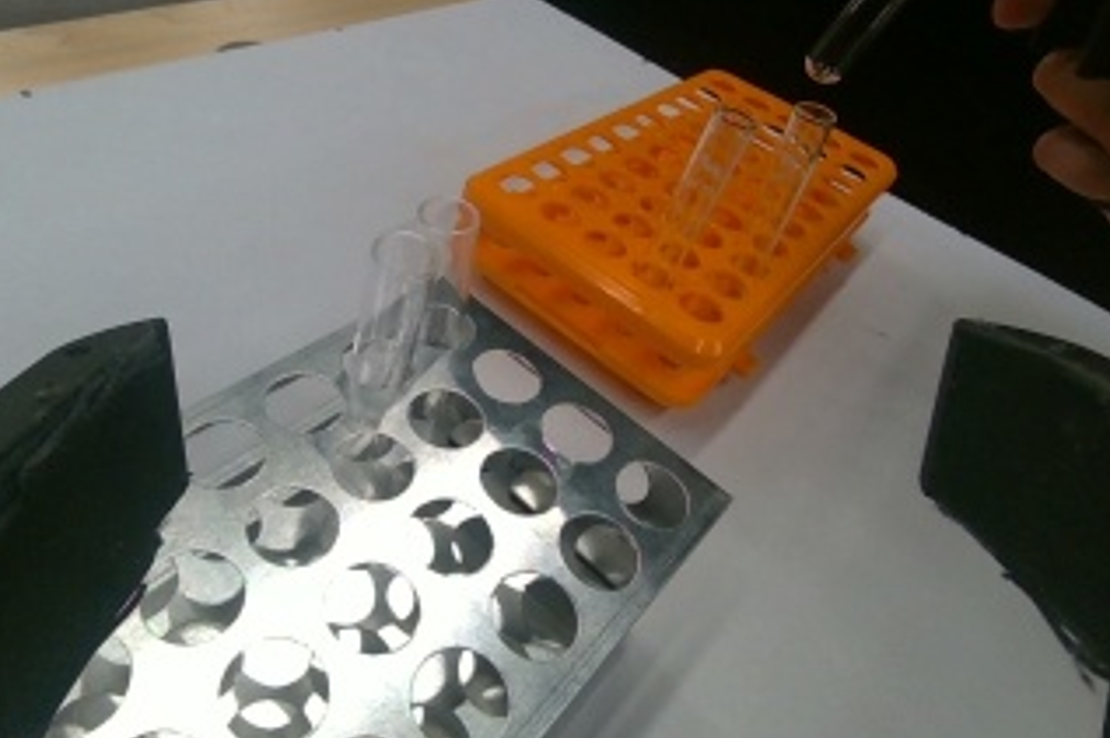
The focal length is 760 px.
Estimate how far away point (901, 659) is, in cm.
24.8
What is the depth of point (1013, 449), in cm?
8.0
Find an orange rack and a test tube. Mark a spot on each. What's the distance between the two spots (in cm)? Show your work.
Orange rack: pixel (572, 201), depth ~ 31.5 cm
Test tube: pixel (404, 253), depth ~ 16.4 cm
Offset across the image ~ 6.8 cm
Depth offset = 31.5 - 16.4 = 15.1 cm
Distance = sqrt(offset across the image**2 + depth offset**2) = sqrt(6.8**2 + 15.1**2) = 16.6 cm
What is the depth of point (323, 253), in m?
0.330
